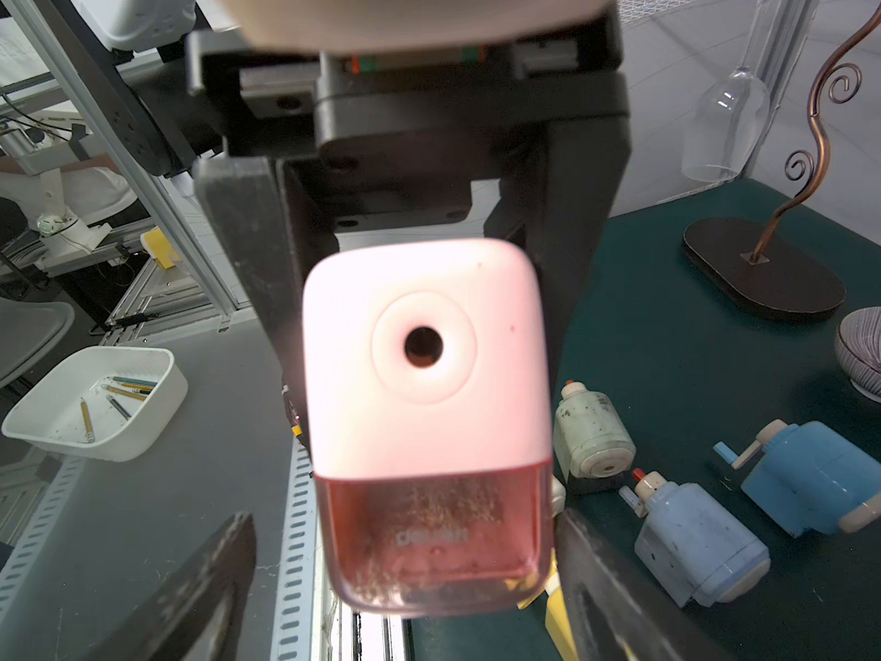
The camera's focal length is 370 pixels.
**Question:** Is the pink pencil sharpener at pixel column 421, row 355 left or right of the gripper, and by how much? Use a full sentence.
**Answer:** Centering the tool tip on the pink pencil sharpener calls for a sideways translation of 0.4 cm right.

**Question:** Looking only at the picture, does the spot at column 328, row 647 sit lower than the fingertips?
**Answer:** Yes.

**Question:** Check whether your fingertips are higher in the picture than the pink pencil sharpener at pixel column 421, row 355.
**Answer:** No.

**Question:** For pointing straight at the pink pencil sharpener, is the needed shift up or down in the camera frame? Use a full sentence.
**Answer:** Pointing the TCP at the pink pencil sharpener means moving it in the image up.

